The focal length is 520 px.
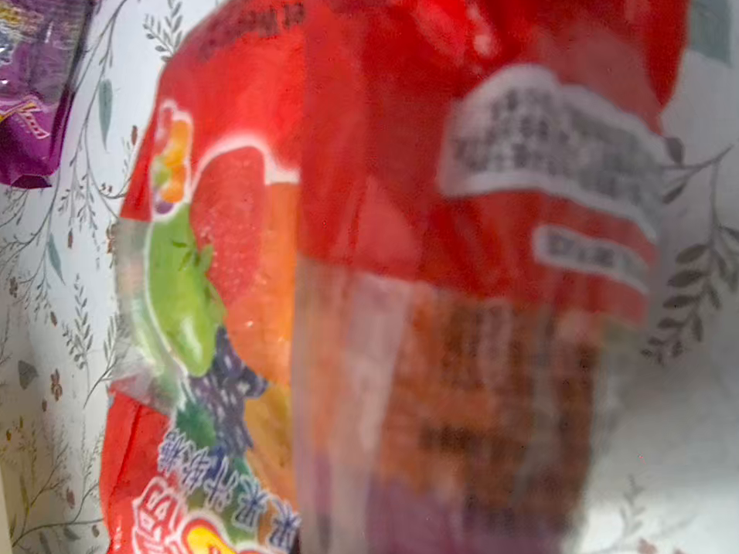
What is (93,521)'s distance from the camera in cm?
28.6

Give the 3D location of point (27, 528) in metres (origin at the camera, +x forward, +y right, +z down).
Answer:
(0.345, -0.223, 0.153)

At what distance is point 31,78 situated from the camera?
246mm

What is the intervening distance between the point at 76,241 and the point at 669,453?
0.935 ft

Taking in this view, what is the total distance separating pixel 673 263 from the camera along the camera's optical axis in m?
0.11

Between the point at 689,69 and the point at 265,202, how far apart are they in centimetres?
9.0

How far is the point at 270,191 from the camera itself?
0.266 ft

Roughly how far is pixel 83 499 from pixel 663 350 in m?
0.30

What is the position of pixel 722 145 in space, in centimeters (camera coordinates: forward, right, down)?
(10.3, 7.0, -2.5)

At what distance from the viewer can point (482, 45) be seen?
0.206 ft

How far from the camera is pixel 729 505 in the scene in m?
0.11

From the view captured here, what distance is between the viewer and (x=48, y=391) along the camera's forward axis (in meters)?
0.32

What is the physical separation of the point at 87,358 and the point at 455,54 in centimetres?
27.9

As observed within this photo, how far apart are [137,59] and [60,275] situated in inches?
5.12

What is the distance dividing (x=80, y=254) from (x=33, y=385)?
0.10 meters

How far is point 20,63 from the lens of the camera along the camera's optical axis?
240 mm

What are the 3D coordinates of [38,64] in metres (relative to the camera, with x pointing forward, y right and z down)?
(0.244, -0.160, -0.096)

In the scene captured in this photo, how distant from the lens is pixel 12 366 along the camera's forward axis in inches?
13.73
